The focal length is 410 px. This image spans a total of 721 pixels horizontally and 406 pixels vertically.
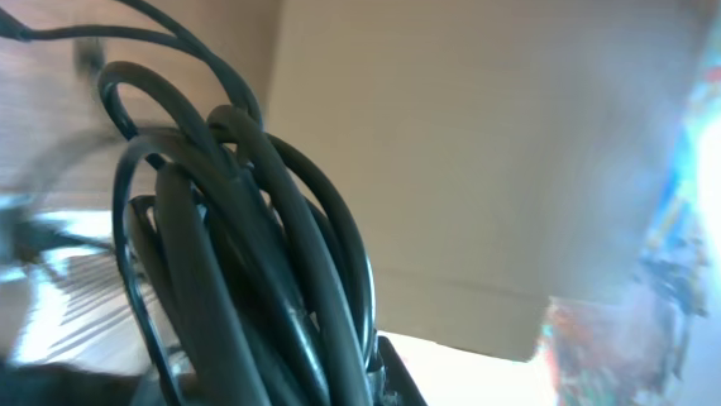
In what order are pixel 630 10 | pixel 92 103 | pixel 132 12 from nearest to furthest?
pixel 92 103 → pixel 132 12 → pixel 630 10

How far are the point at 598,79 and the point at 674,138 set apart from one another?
0.184 meters

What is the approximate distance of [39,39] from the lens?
0.298 meters

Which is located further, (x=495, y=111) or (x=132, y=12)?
(x=495, y=111)

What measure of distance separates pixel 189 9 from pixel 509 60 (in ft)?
1.866

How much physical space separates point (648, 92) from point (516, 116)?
24.0 cm

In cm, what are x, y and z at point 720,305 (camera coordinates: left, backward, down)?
(-188.1, -216.0, 53.7)

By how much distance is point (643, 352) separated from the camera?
2.242m

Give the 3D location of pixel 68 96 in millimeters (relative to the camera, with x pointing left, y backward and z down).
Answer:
(244, -335, -89)

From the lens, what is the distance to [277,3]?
30.01 inches

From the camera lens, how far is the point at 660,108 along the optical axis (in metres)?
0.774

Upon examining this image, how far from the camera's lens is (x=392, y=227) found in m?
0.837

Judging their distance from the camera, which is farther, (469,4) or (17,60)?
(469,4)

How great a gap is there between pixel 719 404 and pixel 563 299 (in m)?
2.279

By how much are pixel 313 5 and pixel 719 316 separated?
8.517 feet

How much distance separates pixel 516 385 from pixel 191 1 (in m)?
2.551

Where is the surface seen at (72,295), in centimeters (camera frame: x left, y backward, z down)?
(27.8, -38.4, 8.9)

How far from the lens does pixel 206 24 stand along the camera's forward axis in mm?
529

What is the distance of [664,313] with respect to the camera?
2.197 metres

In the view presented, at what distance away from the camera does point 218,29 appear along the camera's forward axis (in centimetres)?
56.2

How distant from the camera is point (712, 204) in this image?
218.1cm

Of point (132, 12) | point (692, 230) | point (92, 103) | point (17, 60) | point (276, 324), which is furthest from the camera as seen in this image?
point (692, 230)

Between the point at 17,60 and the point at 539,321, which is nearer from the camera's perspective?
the point at 17,60
